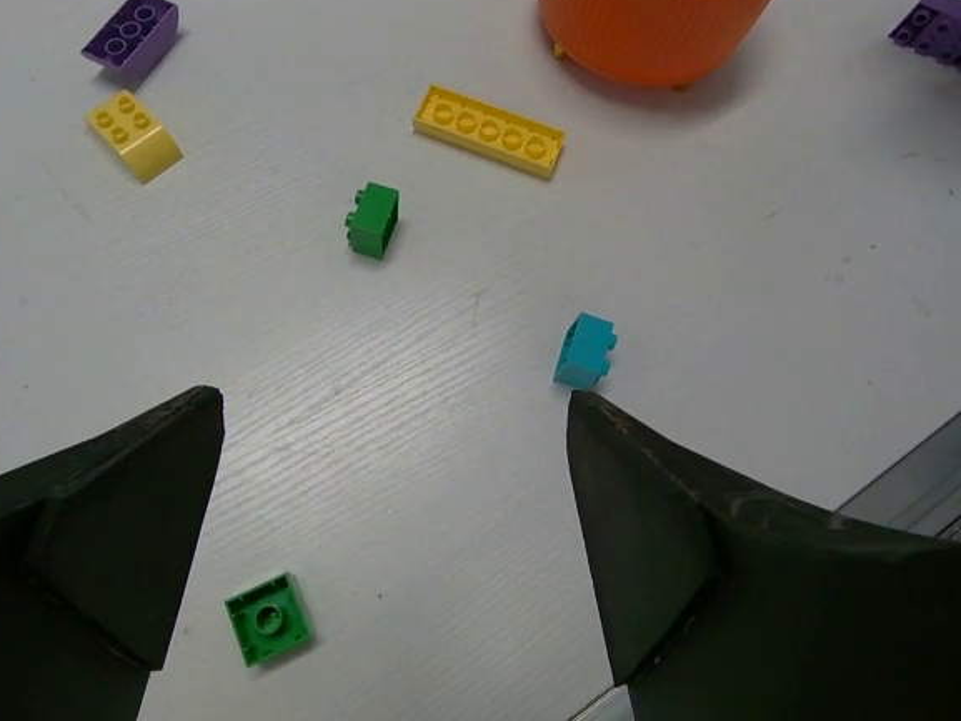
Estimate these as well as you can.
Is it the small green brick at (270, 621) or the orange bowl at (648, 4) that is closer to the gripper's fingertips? small green brick
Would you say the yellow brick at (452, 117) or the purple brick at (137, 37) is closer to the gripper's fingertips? yellow brick
